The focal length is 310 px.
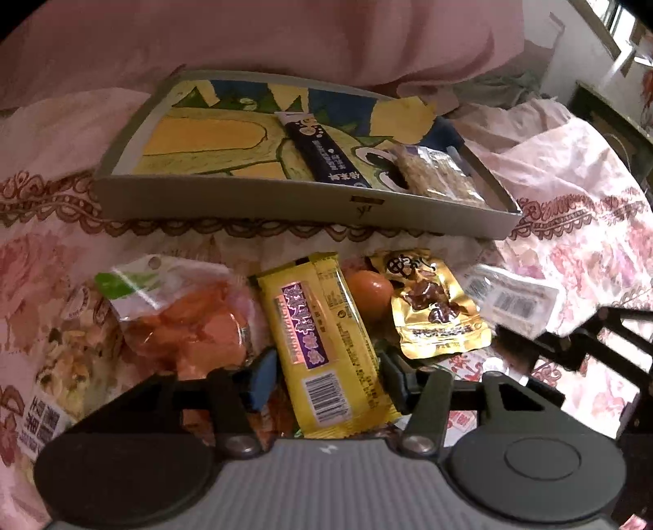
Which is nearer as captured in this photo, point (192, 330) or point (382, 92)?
point (192, 330)

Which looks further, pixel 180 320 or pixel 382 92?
pixel 382 92

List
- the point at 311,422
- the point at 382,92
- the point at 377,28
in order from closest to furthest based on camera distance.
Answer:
the point at 311,422
the point at 377,28
the point at 382,92

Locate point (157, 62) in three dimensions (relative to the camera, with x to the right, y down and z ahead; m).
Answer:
(-0.269, -0.344, 0.318)

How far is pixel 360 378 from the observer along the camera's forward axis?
13.9 cm

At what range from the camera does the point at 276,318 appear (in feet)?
0.515

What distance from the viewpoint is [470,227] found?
0.812 feet

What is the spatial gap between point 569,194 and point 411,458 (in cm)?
49.6

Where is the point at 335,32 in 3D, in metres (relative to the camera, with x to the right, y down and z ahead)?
(0.008, -0.396, 0.357)

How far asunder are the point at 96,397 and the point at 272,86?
387 mm

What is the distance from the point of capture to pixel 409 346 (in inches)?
6.62

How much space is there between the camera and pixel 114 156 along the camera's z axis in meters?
0.169

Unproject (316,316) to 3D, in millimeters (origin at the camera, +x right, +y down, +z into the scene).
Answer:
(-7, 17, 156)

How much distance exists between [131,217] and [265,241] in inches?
3.90

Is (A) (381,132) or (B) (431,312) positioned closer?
(B) (431,312)

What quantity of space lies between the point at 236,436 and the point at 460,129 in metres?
0.557

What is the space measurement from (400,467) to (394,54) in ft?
1.746

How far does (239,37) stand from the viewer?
1.122 ft

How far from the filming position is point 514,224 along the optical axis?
0.826 ft

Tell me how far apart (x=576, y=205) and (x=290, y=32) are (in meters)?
0.526

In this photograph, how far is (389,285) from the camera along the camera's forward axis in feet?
0.649

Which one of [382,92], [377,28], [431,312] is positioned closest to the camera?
[431,312]

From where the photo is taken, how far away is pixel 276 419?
137mm
